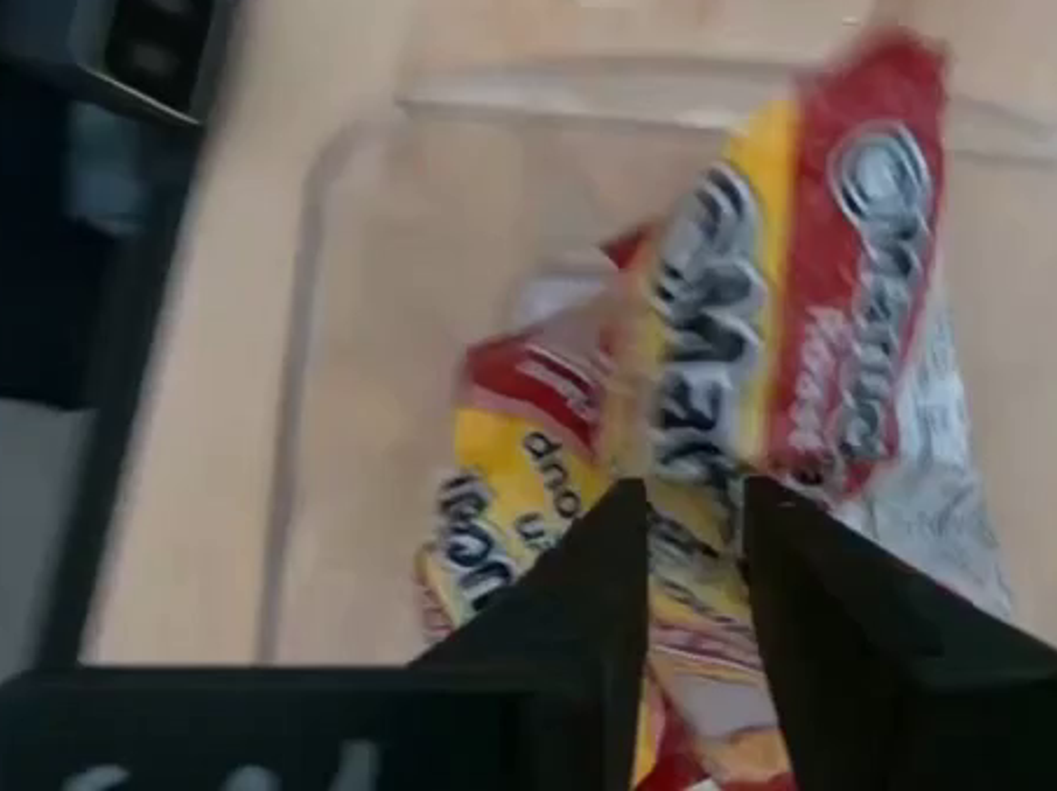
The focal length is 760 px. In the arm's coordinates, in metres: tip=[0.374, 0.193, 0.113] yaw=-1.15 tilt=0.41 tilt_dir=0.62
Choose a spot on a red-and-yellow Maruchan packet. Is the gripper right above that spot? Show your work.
Red-and-yellow Maruchan packet: pixel (789, 337)
Going straight down, the gripper lands at: (700, 453)
Offset right in the image ≈ 0.013 m
Offset up in the image ≈ 0.024 m
Image right, in the arm's axes = (cos(yaw), sin(yaw)) = (cos(-1.15), sin(-1.15)) = (0.408, -0.913)
Image up, in the arm's axes = (-sin(yaw), cos(yaw)) = (0.913, 0.408)
Move = offset right × image right + offset up × image up = 0.013 × (0.408, -0.913) + 0.024 × (0.913, 0.408) = (0.027, -0.002) m
New position = tip + move = (0.374, 0.193) + (0.027, -0.002) = (0.401, 0.191) m
Distance to move = √(0.027² + (-0.002)²) = 0.027 m
Lined up (within 0.02 m)? 0.027 ≥ 0.02, so no
